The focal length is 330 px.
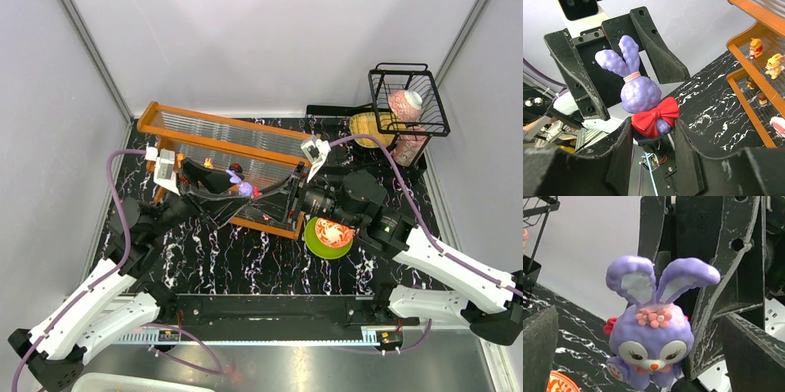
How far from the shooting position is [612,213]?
2.703 feet

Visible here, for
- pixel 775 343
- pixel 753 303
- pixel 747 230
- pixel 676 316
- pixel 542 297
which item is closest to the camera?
pixel 775 343

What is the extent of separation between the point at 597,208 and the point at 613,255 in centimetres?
13.0

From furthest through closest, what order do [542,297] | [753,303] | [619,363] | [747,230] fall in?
[542,297], [753,303], [747,230], [619,363]

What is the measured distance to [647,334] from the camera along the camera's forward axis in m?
0.130

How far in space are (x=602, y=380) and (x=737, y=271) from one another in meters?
0.540

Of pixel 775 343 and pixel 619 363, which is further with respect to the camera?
pixel 619 363

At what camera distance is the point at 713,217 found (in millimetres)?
209

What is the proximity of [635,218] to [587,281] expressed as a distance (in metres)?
0.234

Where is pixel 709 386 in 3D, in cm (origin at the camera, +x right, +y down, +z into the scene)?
(9.5, 15.9, 57.0)

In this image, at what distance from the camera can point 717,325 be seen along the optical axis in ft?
0.602

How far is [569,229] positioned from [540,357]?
31.12 inches

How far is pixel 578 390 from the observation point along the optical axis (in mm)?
556

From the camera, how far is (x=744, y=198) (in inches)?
7.73

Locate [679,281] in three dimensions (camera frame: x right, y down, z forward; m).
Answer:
(0.009, -0.005, 0.117)

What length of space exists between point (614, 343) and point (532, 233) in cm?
83.3

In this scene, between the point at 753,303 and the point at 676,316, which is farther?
the point at 753,303

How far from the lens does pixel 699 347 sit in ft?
0.529

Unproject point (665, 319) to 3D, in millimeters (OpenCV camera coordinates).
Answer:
(5, 10, 129)

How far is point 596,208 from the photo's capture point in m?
0.828

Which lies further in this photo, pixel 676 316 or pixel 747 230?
pixel 747 230

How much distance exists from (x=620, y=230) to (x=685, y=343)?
2.397ft

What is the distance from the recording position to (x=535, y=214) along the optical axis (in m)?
0.649
